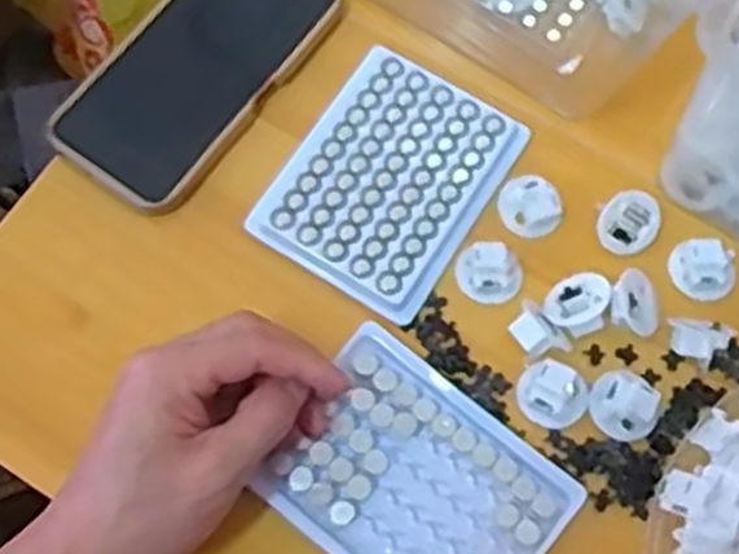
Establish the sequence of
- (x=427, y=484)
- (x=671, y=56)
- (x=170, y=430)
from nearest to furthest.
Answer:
(x=170, y=430), (x=427, y=484), (x=671, y=56)

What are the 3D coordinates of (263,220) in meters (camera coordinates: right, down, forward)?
(-0.052, -0.028, 0.500)

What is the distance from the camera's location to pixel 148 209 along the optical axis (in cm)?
49.8

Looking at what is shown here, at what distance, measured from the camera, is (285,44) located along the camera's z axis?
0.540m

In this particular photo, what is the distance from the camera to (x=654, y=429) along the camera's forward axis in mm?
488

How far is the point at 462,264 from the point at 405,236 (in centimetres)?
3.2

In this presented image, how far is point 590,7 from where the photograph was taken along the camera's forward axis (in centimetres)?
54.5

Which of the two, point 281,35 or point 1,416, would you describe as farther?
point 281,35

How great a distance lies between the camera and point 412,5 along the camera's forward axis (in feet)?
1.796

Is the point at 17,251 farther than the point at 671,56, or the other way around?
the point at 671,56

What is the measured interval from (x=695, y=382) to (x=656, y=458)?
0.146 feet

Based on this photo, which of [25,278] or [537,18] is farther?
[537,18]

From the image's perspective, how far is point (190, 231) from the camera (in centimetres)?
50.2

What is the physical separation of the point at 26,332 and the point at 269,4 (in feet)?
0.701

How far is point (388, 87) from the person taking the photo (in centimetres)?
52.8

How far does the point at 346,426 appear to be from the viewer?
469 mm

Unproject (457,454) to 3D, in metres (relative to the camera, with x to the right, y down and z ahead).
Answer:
(0.040, 0.081, 0.472)

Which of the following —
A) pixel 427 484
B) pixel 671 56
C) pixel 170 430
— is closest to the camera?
pixel 170 430

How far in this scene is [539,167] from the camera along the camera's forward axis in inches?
21.72

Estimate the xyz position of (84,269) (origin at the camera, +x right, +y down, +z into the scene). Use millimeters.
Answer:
(-135, -3, 482)

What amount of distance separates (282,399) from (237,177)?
0.438 ft

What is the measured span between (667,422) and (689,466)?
0.027 meters

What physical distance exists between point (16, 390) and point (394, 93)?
236 millimetres
